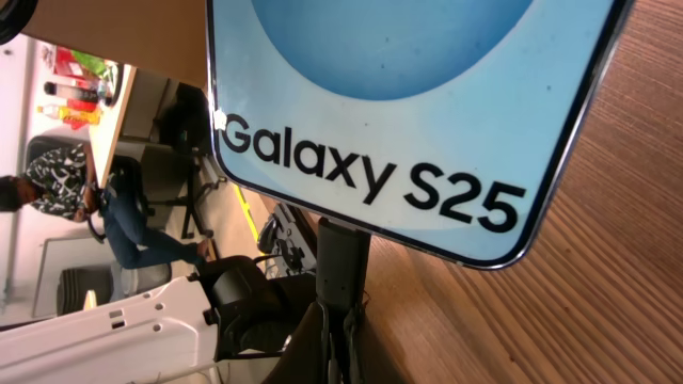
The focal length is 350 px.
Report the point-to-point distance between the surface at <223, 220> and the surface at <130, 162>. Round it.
66 cm
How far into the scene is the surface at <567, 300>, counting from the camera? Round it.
26 cm
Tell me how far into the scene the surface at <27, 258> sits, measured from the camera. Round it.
248 cm
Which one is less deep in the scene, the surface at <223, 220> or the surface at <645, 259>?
The surface at <645, 259>
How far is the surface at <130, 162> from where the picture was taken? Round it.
211 cm
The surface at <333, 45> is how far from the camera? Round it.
6 cm
